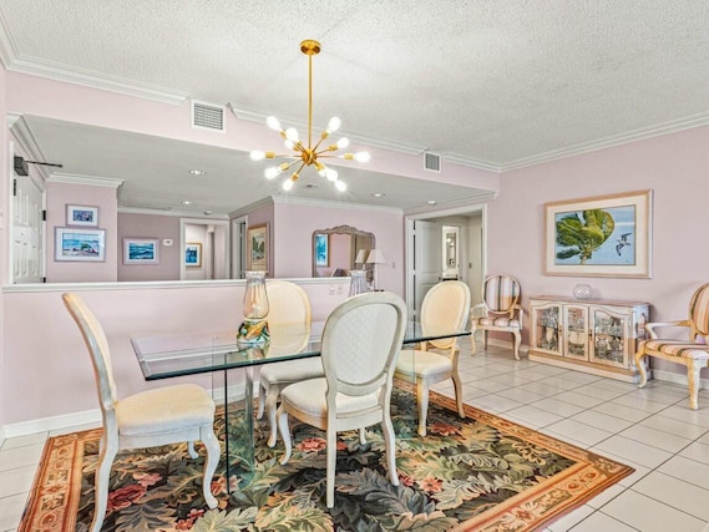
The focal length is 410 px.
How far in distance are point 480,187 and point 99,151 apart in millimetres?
4122

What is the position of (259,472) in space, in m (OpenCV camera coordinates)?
(-0.51, 1.11, 2.19)

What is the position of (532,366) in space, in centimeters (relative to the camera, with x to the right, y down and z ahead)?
(194, 110, 450)

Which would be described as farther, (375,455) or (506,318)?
(506,318)

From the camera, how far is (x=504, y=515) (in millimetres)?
1847

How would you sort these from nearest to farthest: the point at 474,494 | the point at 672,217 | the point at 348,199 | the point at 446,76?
the point at 474,494
the point at 446,76
the point at 672,217
the point at 348,199

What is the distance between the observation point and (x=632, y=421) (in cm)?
295

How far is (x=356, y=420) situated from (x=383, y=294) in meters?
0.64

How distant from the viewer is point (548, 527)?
1.76 meters

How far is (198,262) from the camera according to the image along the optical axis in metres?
9.14

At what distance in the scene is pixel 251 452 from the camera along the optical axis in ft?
7.36

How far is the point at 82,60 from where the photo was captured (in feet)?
8.33

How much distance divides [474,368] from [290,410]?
2867 millimetres

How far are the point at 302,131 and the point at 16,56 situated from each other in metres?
2.02

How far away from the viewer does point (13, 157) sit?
2.69m

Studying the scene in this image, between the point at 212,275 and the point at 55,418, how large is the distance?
21.1 feet

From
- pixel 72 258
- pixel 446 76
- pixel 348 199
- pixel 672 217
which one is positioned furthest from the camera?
pixel 348 199

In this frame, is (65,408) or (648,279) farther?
(648,279)

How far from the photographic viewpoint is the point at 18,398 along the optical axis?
2.64 meters

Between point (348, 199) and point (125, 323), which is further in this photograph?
point (348, 199)

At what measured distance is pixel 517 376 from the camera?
410cm

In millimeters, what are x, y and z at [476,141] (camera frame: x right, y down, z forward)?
(1257, -1285, 4257)

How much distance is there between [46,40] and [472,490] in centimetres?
339
